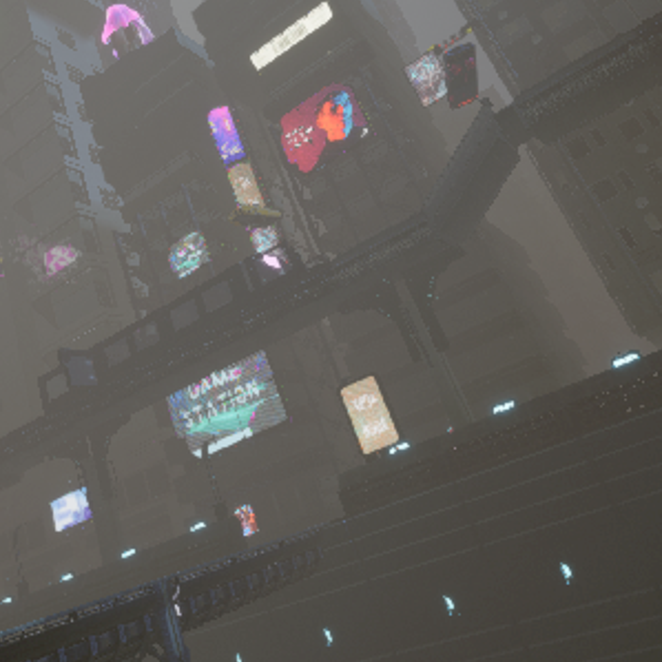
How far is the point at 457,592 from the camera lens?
36118 mm

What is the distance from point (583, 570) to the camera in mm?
33949

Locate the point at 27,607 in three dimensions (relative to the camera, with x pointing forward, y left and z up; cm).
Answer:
(4850, 2054, -1812)

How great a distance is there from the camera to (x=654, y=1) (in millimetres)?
42433

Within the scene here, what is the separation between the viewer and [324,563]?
38773 millimetres

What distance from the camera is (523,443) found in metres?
35.6

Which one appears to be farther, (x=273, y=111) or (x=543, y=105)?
(x=273, y=111)

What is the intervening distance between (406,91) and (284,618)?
135 ft

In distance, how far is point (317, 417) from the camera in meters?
51.9

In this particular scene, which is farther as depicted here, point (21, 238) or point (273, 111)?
point (21, 238)

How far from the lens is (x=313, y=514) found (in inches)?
2009

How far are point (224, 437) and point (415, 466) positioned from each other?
20.5 meters

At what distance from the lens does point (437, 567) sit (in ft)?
119

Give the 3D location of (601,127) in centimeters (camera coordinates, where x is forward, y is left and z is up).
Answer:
(4333, -1566, 1236)

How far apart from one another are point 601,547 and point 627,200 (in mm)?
19540

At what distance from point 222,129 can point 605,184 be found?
1319 inches

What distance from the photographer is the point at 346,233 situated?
2052 inches

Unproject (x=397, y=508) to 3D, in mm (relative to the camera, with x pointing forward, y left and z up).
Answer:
(37269, -2841, -8193)

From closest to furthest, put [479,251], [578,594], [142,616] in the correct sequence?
1. [142,616]
2. [578,594]
3. [479,251]

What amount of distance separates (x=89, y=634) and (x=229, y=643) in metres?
18.2

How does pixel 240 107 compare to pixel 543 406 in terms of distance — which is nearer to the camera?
pixel 543 406

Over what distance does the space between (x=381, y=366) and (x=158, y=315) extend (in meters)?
15.3

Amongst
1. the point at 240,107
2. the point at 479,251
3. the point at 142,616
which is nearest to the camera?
the point at 142,616
